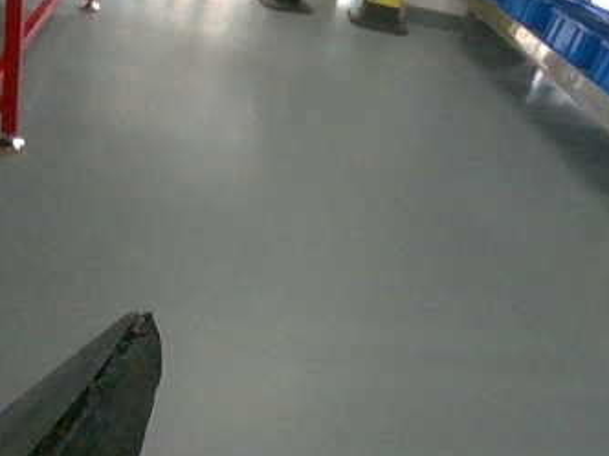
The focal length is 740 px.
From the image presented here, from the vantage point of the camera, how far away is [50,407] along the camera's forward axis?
8.1 cm

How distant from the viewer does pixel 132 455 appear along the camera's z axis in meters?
0.10

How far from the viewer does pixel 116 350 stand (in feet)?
0.29

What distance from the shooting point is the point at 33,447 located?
7.5 cm

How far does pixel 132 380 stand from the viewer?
92 mm

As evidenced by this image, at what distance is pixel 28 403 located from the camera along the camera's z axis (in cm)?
8.1

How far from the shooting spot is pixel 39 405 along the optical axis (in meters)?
0.08
